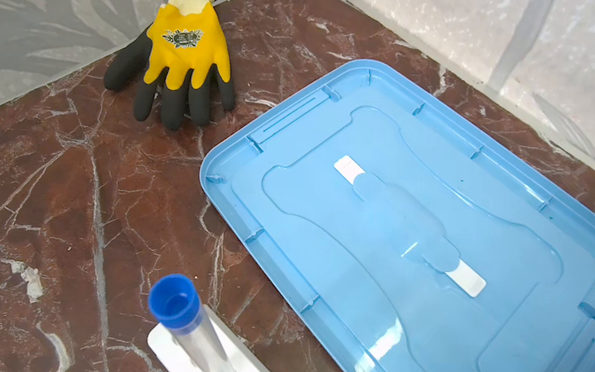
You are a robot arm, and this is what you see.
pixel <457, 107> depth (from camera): 39.9 cm
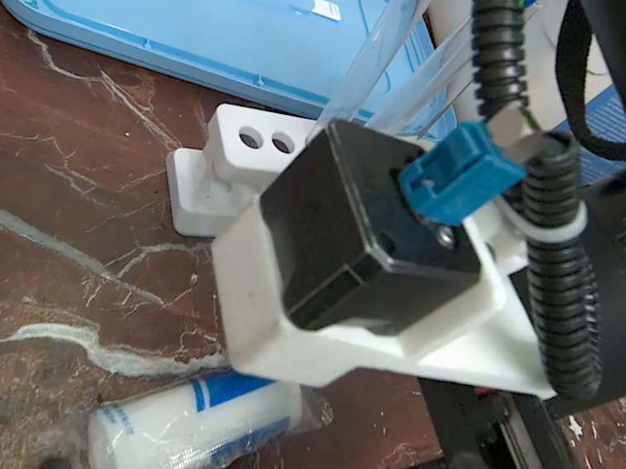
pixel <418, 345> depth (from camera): 12.0 cm
